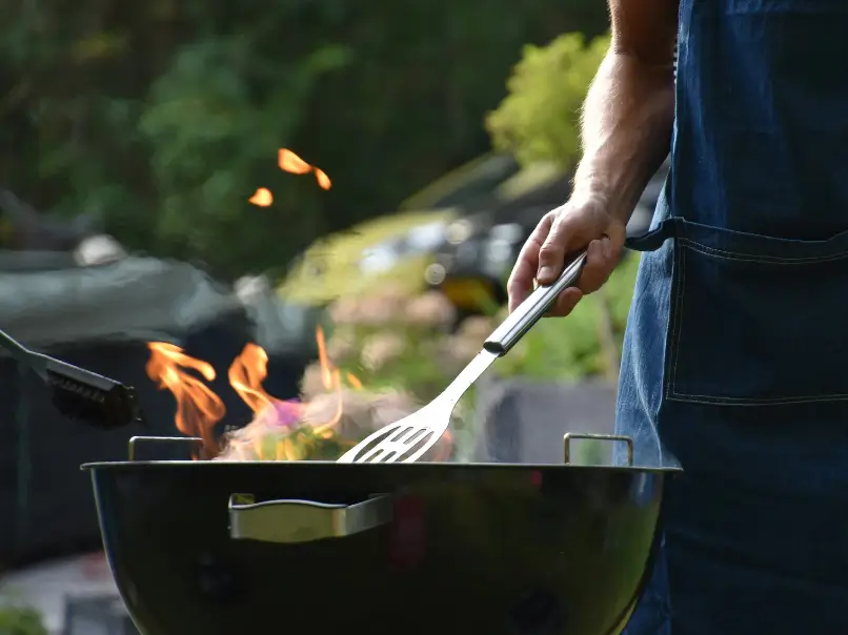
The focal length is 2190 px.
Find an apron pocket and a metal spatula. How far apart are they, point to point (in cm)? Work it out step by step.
Apron pocket: at (799, 314), depth ≈ 245.4 cm
Metal spatula: at (442, 406), depth ≈ 228.6 cm
Offset across the image ≈ 40.6 cm
Depth offset = 245.4 - 228.6 = 16.8 cm
Distance = √(offset across the image² + depth offset²) = √(40.6² + 16.8²) = 43.9 cm
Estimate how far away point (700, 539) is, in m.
2.497
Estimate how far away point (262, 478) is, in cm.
207.9
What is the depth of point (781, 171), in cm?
248.6
